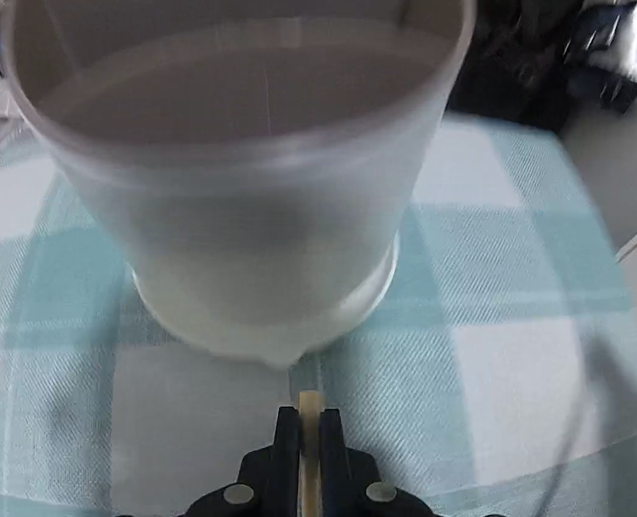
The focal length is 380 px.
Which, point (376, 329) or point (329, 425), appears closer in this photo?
point (329, 425)

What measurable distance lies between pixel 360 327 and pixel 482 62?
35.0 centimetres

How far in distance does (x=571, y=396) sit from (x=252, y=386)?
156 mm

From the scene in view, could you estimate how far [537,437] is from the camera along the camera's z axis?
0.137 m

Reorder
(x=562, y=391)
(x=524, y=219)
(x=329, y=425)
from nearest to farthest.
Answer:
(x=329, y=425) < (x=562, y=391) < (x=524, y=219)

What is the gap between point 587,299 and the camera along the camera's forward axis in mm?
182

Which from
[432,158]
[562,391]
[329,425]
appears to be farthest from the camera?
[432,158]

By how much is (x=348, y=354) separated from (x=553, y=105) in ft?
1.367

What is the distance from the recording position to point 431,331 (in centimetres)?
16.3

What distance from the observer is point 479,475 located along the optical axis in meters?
0.127

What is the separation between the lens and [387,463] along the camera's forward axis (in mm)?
130

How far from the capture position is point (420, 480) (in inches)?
4.95

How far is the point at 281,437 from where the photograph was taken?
3.65 inches

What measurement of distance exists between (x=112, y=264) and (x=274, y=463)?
0.140 meters

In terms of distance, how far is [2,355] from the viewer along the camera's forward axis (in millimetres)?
137

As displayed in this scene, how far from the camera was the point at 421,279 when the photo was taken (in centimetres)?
17.9

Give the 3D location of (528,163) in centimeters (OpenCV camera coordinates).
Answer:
(15.4, -7.7, 24.4)

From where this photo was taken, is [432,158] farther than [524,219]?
Yes

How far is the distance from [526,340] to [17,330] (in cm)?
26.0

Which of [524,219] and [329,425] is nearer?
[329,425]

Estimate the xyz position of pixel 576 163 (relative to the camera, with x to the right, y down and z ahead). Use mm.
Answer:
(320, -136, 383)

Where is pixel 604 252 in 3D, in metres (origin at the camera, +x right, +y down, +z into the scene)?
(0.196, -0.015, 0.205)

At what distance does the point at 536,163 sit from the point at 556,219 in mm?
55
